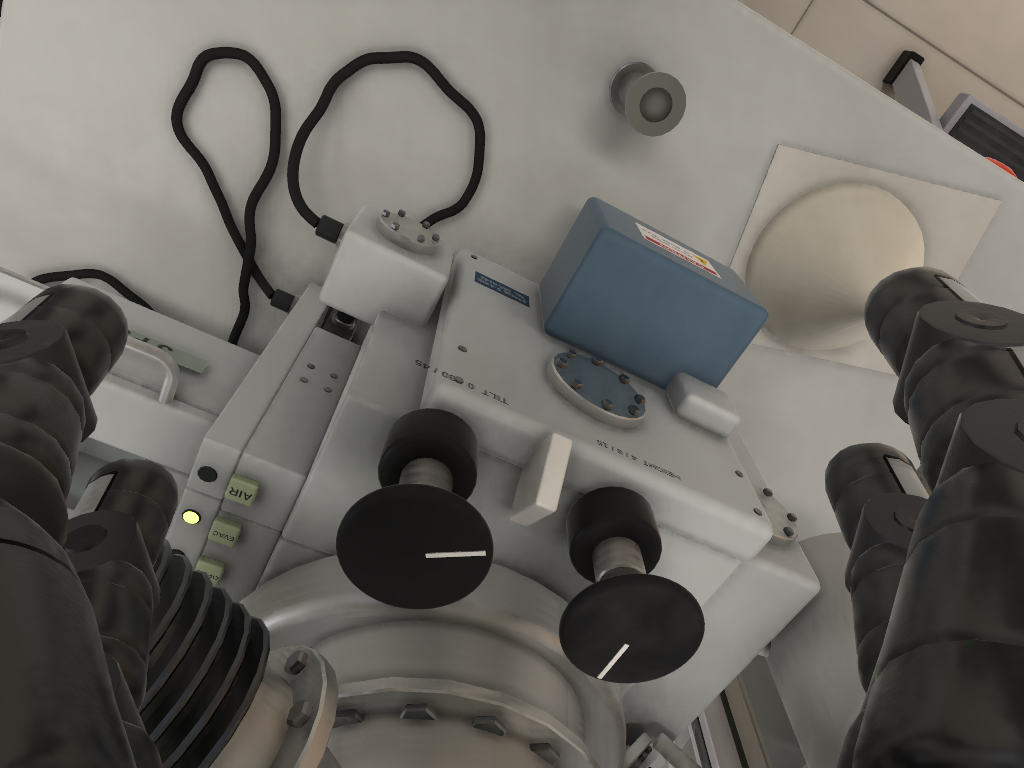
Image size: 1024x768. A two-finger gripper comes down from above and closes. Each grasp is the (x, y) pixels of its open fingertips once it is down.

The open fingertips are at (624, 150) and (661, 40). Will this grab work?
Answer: Yes

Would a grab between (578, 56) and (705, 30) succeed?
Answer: No

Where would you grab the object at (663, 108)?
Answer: [[620, 138], [674, 57]]

